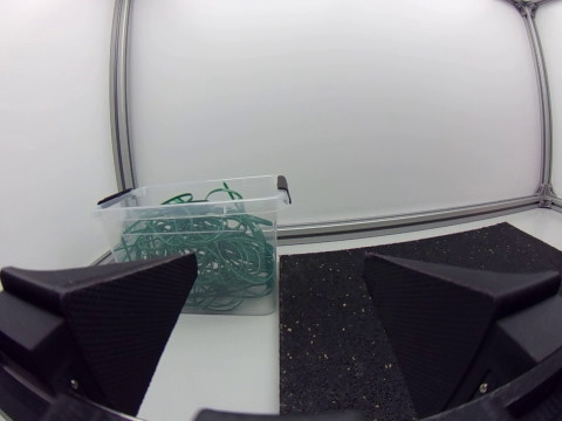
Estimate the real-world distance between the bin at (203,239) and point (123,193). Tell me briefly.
The distance is about 21.5 cm.
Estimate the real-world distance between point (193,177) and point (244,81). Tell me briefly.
The distance is about 26.0 cm.
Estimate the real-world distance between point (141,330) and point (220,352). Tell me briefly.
The distance is about 26.5 cm.
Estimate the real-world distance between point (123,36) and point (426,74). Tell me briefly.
The distance is about 79.2 cm.
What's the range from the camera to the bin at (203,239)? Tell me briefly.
Estimated at 31.8 cm.
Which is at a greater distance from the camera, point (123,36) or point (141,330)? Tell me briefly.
Point (123,36) is the farther one.
